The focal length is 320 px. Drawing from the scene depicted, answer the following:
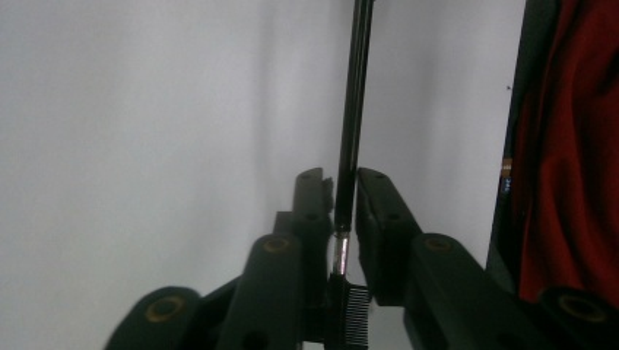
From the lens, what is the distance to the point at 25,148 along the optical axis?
12.6cm

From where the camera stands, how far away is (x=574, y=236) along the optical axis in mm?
199

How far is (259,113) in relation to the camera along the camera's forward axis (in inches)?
5.56

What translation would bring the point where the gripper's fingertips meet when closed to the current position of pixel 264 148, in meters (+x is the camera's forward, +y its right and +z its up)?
(0.027, -0.030, 0.020)

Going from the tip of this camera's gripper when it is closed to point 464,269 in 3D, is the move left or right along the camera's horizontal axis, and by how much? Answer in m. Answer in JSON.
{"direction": "right", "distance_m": 0.021}

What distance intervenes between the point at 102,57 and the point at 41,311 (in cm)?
10.5

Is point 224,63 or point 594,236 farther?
point 594,236

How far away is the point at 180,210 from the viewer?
0.441 ft

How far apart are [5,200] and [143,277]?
6.1cm

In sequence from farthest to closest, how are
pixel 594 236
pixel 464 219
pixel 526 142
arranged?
pixel 526 142, pixel 594 236, pixel 464 219

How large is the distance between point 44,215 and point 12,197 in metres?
0.013

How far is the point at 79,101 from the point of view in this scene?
12.9 centimetres

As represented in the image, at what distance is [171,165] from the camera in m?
0.134

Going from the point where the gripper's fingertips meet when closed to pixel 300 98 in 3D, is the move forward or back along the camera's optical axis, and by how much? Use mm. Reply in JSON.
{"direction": "forward", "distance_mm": 31}

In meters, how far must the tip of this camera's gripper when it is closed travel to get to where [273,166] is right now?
0.040

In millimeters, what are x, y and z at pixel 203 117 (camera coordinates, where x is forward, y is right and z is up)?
(137, -46, 25)

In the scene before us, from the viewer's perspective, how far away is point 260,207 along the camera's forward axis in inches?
5.50

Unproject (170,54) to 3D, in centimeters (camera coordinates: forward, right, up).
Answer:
(13.6, -6.0, 5.2)

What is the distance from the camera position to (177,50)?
13.6cm

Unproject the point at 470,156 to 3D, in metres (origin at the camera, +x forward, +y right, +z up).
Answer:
(0.158, 0.080, 0.009)

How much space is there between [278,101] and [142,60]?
0.196 feet

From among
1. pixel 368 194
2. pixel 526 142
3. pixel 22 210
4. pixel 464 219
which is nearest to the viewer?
pixel 368 194

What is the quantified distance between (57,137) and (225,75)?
0.237ft

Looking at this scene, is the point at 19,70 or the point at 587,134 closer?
the point at 19,70

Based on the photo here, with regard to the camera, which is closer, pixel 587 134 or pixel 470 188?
pixel 470 188

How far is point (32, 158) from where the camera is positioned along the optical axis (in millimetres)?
126

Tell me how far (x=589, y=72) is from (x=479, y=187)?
144 millimetres
